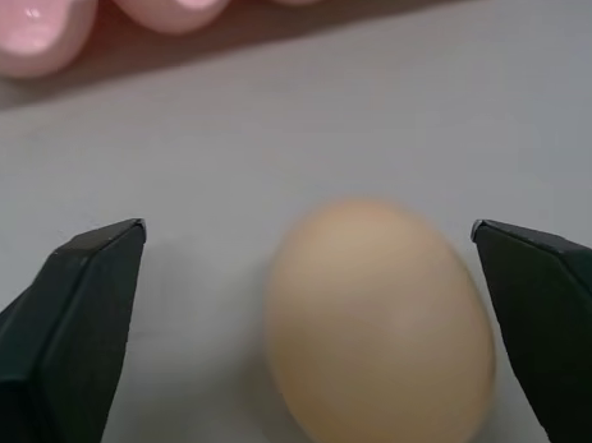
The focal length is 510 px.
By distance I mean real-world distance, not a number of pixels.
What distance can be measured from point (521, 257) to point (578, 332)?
0.019 metres

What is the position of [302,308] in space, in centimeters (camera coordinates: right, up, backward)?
(0.1, -1.4, -8.4)

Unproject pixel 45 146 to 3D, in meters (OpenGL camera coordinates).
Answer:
(-0.065, 0.020, -0.127)

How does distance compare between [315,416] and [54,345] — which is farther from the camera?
[315,416]

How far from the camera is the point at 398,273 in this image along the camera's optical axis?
0.083 m

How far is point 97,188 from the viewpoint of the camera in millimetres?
122

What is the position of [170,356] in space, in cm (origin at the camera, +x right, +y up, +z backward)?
(-2.5, -2.7, -9.9)

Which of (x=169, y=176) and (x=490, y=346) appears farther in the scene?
(x=169, y=176)

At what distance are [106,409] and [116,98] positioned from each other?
95 millimetres

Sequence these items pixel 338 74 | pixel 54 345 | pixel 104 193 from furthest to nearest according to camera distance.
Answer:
pixel 338 74 > pixel 104 193 > pixel 54 345

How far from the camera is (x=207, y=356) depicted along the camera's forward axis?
0.101 meters

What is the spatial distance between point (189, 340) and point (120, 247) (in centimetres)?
2.7

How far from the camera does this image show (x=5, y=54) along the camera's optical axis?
0.388ft

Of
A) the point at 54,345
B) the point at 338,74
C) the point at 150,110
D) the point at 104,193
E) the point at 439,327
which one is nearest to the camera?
the point at 54,345

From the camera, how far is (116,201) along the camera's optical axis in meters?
0.120

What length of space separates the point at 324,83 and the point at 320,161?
35 millimetres

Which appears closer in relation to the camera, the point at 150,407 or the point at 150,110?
the point at 150,407

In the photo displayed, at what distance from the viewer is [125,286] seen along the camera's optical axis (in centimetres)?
8.8

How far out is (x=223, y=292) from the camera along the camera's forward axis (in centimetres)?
11.0

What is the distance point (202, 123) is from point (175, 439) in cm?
8.5

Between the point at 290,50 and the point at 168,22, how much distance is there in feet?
0.146

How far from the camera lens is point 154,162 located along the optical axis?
130mm

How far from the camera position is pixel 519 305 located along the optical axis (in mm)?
90
